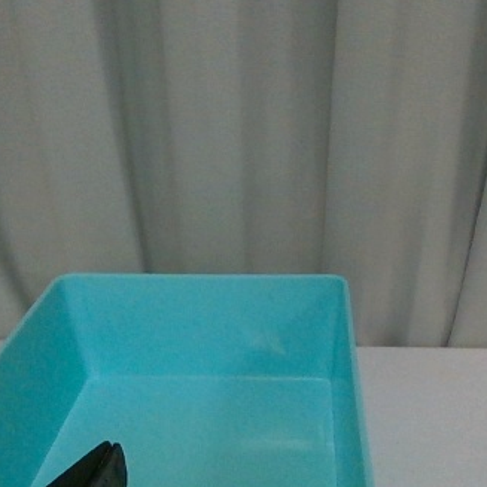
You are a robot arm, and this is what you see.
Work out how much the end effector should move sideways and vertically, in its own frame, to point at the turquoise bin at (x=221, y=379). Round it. 8 cm to the left / 24 cm down
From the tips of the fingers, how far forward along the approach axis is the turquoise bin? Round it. roughly 36 cm
